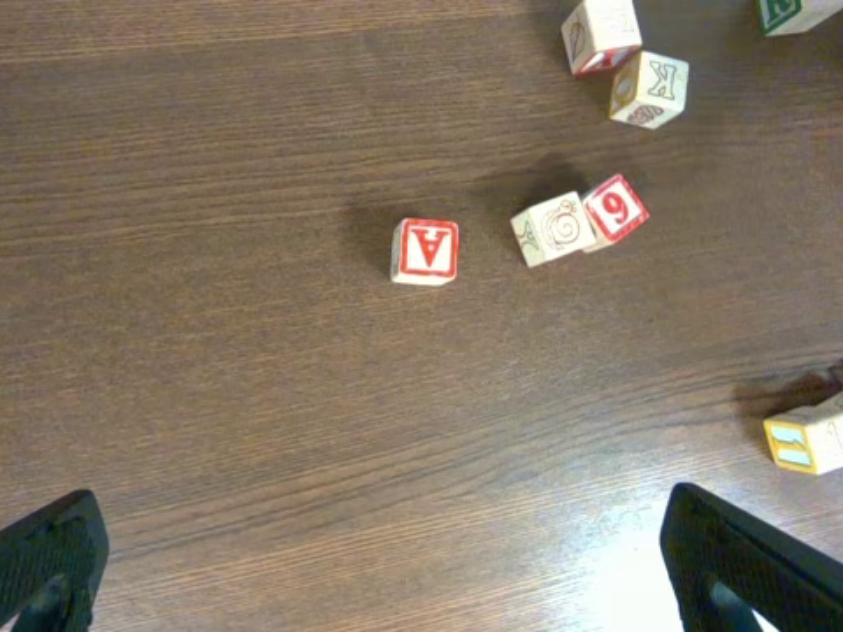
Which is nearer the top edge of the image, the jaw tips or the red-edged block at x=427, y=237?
the red-edged block at x=427, y=237
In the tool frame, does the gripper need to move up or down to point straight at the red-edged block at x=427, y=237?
down
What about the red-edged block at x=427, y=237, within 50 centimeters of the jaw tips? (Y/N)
Y
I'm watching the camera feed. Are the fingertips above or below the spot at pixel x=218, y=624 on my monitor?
above
